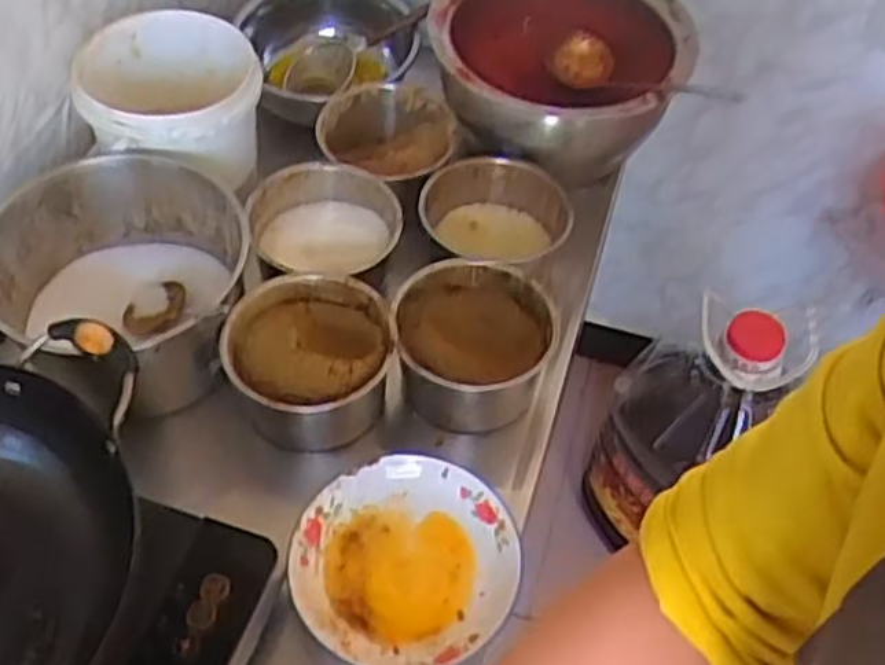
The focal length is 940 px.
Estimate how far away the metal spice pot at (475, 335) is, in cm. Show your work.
Edges: (475, 261), (475, 433)
True size ~ 16.1 cm
Size in the image = 433 - 261 = 172 px
Depth = focal length * true size / size in the image = 940 * 16.1 / 172 = 88.0 cm
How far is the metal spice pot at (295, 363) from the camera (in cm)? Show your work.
Edges: (306, 273), (306, 452)
True size ~ 16.5 cm
Size in the image = 452 - 273 = 179 px
Depth = focal length * true size / size in the image = 940 * 16.5 / 179 = 86.6 cm
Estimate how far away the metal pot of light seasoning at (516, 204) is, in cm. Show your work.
Edges: (418, 199), (573, 219)
True size ~ 16.0 cm
Size in the image = sqrt((573 - 418)**2 + (219 - 199)**2) = 156 px
Depth = focal length * true size / size in the image = 940 * 16.0 / 156 = 96.4 cm
